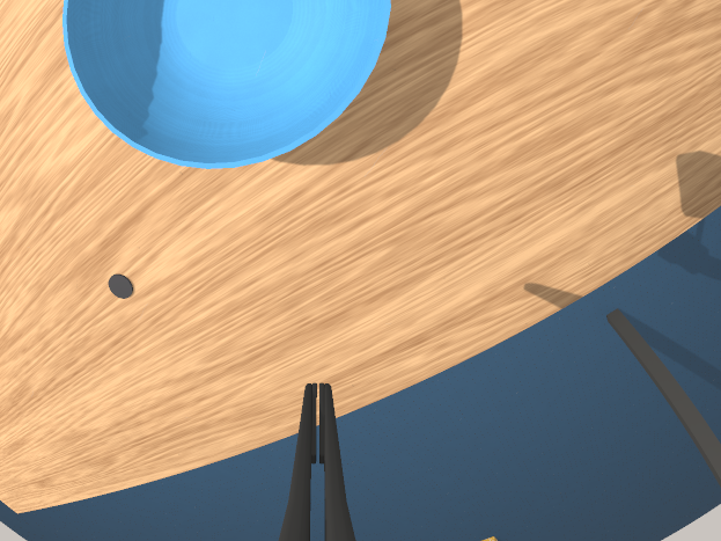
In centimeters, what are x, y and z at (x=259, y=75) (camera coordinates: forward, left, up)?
(22.6, 5.7, 11.5)

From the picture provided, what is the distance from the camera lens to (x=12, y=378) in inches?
13.60

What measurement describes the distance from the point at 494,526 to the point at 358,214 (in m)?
2.52

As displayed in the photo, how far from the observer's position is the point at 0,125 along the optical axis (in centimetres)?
22.5

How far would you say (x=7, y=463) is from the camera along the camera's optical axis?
435 mm

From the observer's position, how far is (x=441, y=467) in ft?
5.79

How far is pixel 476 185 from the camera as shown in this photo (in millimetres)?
269

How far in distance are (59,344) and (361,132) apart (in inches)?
13.00

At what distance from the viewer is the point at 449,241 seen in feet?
0.94

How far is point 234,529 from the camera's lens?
2055mm

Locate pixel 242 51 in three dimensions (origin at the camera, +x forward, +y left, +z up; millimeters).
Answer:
(219, 67, 130)

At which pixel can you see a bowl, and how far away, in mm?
(221, 68), 223 mm

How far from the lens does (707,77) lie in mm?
228

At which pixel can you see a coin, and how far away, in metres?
[120,286], 0.293 metres

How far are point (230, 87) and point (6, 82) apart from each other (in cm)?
18.4
